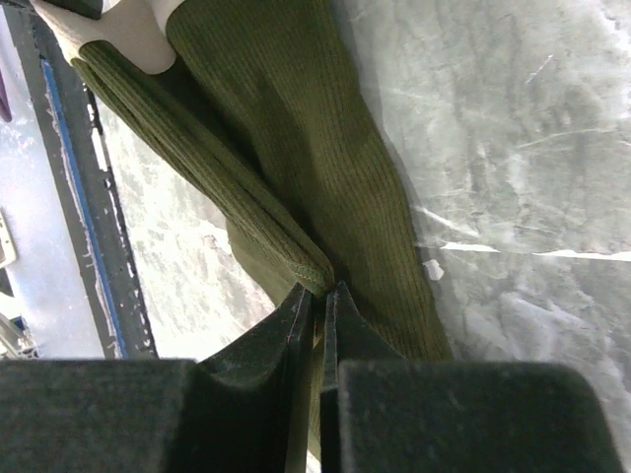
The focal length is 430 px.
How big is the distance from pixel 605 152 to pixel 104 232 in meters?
0.354

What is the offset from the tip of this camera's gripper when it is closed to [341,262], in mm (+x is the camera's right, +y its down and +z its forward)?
(7, -9, 0)

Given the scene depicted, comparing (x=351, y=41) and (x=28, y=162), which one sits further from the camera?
(x=28, y=162)

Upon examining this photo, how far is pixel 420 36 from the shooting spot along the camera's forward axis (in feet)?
0.412

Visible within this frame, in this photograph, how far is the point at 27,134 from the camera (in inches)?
16.82

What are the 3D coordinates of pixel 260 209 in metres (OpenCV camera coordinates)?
(-0.018, -0.009, 0.142)

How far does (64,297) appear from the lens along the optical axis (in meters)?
0.495

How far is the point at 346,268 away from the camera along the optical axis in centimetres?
15.0

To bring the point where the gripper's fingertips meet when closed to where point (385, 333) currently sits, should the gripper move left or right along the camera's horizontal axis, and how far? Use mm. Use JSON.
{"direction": "right", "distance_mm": 22}

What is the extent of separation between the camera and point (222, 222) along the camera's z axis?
8.97 inches

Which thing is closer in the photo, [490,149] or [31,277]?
[490,149]

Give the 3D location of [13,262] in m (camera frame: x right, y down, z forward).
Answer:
(-0.453, 0.039, 0.662)

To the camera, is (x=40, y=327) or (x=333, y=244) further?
(x=40, y=327)

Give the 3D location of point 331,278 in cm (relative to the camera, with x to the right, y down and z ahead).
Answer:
(0.5, 1.3, 13.7)

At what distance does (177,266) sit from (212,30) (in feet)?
0.550

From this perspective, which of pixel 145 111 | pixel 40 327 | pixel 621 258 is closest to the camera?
pixel 621 258

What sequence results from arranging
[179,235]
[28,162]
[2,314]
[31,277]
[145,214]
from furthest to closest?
[2,314]
[31,277]
[28,162]
[145,214]
[179,235]

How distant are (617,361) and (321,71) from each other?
122 mm

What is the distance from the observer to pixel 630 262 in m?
0.101

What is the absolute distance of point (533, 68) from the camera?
4.17 inches

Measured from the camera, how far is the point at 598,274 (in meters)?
0.107

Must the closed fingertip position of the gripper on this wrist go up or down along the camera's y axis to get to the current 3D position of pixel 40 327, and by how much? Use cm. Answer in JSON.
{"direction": "down", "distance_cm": 11.7}

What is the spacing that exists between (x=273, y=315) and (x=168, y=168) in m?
0.177

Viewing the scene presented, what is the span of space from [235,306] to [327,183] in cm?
12.4

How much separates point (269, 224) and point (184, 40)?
2.81 inches

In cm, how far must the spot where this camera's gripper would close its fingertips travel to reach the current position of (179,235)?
14.6

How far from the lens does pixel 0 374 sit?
34 mm
